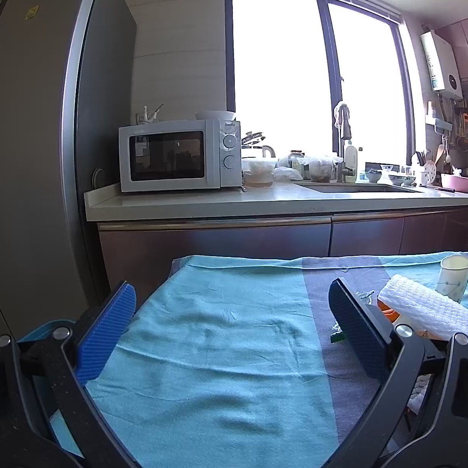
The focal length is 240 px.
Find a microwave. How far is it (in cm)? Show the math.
Position in the image: (180, 154)
Edges: (178, 120), (181, 189)
Apparent span = √((181 − 178)² + (189 − 120)²) = 69 px
Real span ≈ 25.1 cm
Depth = focal length × real span / apparent span = 240 × 25.1 / 69 = 87.3 cm
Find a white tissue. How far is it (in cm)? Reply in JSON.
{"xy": [407, 291], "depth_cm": 18.5}
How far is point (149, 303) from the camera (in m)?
0.325
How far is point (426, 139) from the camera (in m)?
1.284
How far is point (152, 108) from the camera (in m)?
1.006
